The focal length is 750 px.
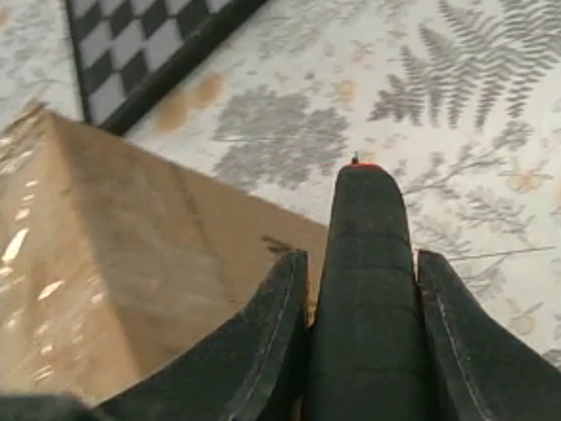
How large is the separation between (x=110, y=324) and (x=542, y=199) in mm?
238

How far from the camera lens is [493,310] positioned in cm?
38.1

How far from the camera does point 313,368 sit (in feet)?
0.357

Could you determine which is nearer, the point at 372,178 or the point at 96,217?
the point at 372,178

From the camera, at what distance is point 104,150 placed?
11.75 inches

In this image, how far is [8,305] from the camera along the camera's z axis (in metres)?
0.273

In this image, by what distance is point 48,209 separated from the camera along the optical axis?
0.275 metres

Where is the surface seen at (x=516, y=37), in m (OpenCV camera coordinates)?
(0.136, -0.100, 0.419)

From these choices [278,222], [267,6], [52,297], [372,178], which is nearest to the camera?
[372,178]

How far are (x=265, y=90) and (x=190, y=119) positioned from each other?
7.8 cm

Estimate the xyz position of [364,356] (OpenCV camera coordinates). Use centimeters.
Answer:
(1.2, 2.0, 10.6)

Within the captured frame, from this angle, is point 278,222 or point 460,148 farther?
point 460,148

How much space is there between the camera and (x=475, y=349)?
0.311 ft

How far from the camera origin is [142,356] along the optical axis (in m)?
0.233

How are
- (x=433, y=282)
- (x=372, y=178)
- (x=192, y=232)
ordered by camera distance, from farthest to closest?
1. (x=192, y=232)
2. (x=372, y=178)
3. (x=433, y=282)

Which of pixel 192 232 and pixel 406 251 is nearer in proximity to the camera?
pixel 406 251

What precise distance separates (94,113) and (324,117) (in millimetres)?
242

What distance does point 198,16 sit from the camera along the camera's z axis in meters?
0.598

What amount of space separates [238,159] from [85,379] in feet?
1.064

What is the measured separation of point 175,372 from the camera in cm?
9.1

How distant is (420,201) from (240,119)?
0.181 meters

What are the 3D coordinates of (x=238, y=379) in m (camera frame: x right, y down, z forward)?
(-0.005, 0.019, 0.088)
